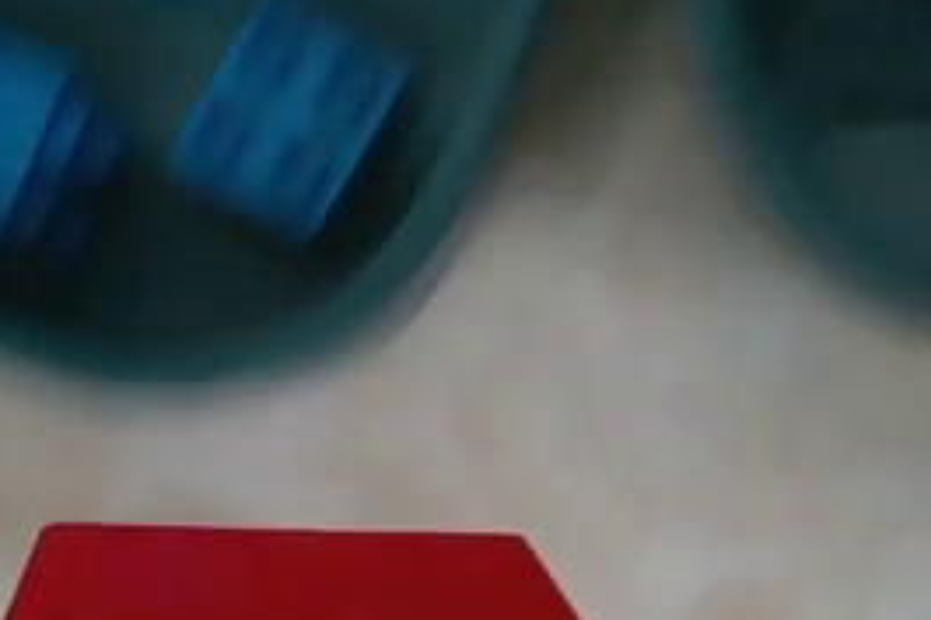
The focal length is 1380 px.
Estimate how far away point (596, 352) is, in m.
0.24
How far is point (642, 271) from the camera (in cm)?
24.4
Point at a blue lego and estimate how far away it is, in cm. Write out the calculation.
Location: (295, 106)
Edges: (234, 210), (344, 27)
Apparent span = sqrt((344 - 234)^2 + (210 - 27)^2) = 214 px
Physical span: about 3.7 cm
Depth = focal length * physical span / apparent span = 1380 * 3.7 / 214 = 23.9 cm
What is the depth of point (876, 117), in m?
0.23
